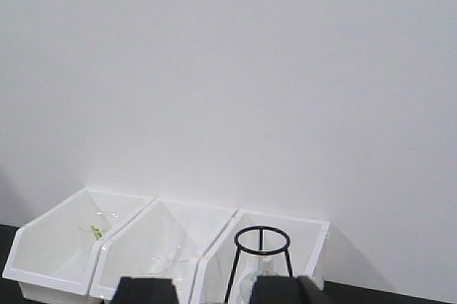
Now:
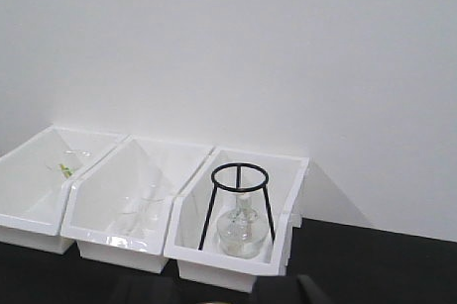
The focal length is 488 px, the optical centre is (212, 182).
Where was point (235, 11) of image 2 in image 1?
[257, 86]
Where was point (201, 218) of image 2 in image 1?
[225, 280]
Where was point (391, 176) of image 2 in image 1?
[410, 241]
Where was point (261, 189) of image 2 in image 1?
[282, 252]
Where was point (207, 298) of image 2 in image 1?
out of view
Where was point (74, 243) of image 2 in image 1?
[102, 302]
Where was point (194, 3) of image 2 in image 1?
[220, 79]
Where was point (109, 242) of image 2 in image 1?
hidden
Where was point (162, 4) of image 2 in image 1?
[190, 79]
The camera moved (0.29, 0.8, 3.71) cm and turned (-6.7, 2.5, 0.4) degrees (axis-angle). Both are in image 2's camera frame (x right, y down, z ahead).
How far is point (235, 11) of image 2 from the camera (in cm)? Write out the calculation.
Same point in image 1: (257, 86)
Lens distortion: small
With the camera's turn undone = (257, 86) rotated by (6.7, -2.5, -0.4) degrees = (236, 25)
Disparity in y = 25 - 11 = 14 px
Pixels from centre = 25 - 182 = -157 px
Depth = (focal length * move down - pixels from centre * move ahead) / disparity = (488 * 0.8 - (-157) * 3.71) / 14 = (390.4 - (-582.47)) / 14 = 972.87 / 14 = 69.5 cm
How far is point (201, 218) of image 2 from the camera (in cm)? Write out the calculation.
Same point in image 1: (225, 280)
Lens distortion: small
With the camera's turn undone = (225, 280) rotated by (6.7, -2.5, -0.4) degrees = (204, 222)
Disparity in y = 222 - 218 = 4 px, too small to triangulate
Depth by eye: about 71.0 cm
